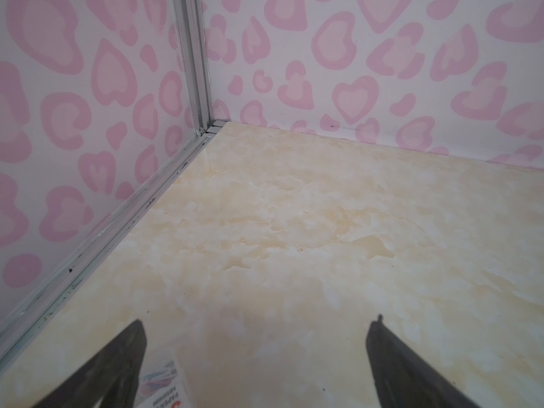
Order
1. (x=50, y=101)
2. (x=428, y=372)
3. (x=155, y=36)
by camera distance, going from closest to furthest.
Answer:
(x=428, y=372), (x=50, y=101), (x=155, y=36)

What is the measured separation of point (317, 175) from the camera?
34.0 centimetres

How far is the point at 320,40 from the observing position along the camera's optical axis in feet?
1.221

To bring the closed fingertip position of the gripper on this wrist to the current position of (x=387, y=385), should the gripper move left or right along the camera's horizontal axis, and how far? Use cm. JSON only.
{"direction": "right", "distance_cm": 4.9}

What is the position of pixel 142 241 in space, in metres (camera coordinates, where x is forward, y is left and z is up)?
(0.240, 0.142, -0.038)

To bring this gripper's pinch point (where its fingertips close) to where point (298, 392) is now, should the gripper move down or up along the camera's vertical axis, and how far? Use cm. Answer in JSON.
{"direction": "down", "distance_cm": 7.2}

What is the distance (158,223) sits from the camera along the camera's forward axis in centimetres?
25.9

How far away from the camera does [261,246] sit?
246mm

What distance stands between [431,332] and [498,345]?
48mm

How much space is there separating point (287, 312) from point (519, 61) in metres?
0.440

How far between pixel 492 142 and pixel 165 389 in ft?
1.765

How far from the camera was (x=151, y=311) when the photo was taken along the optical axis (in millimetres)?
190

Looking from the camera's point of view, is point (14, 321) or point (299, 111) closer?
point (14, 321)

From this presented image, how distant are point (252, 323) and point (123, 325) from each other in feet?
0.350

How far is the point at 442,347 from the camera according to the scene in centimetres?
19.0

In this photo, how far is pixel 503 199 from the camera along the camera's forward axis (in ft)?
1.058

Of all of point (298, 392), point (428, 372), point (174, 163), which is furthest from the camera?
point (174, 163)

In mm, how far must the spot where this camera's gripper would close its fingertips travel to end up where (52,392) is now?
63

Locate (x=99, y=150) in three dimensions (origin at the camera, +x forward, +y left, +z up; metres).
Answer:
(0.284, 0.229, 0.066)

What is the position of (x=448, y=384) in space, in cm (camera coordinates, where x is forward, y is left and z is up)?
(6.6, -4.8, -4.6)

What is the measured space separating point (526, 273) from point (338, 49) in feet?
1.150

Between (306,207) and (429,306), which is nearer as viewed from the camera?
(429,306)

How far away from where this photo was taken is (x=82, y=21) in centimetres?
23.8

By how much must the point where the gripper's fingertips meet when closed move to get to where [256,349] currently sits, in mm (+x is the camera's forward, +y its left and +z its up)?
(84, 4, -55)

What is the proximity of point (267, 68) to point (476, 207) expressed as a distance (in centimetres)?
36.9

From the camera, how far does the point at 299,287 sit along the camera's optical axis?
0.708 ft

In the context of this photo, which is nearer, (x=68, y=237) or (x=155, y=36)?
(x=68, y=237)
